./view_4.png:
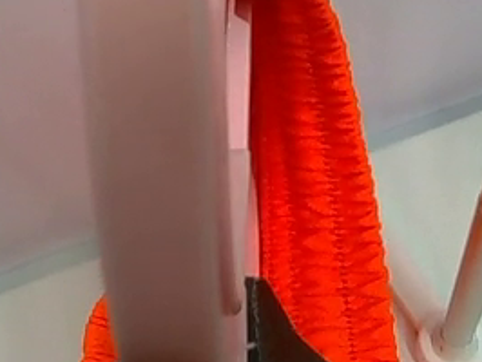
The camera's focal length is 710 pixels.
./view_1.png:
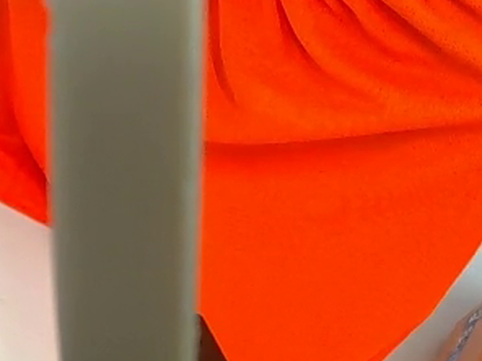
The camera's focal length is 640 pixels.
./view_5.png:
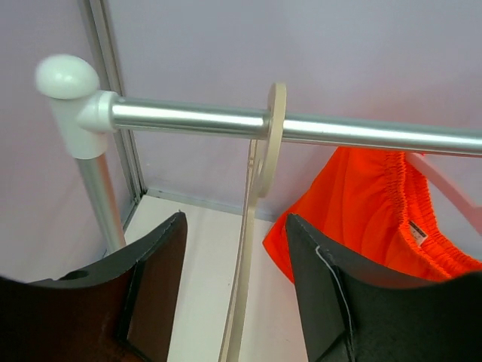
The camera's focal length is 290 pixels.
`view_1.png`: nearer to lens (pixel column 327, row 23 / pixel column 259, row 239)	pixel column 327, row 23
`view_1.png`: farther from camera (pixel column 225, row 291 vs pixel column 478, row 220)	pixel column 225, row 291
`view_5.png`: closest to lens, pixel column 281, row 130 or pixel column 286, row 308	pixel column 281, row 130
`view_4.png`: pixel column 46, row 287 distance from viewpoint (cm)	65.5
